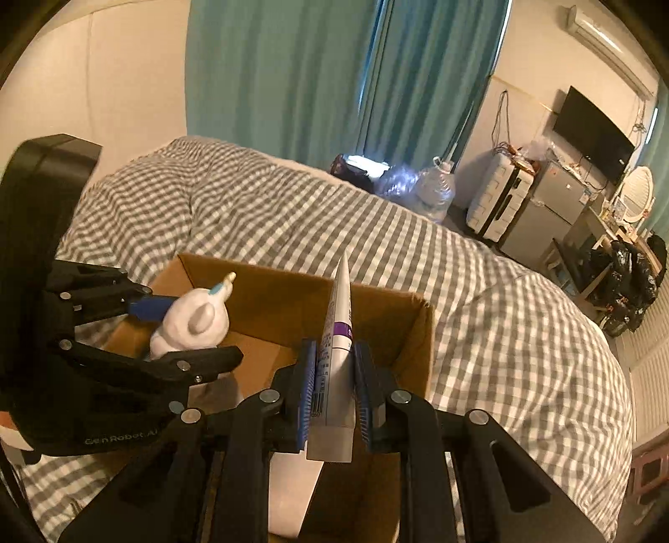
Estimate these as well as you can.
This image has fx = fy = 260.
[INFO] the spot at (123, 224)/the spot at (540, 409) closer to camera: The spot at (540, 409).
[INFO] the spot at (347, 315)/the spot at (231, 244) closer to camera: The spot at (347, 315).
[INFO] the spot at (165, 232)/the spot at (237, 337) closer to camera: The spot at (237, 337).
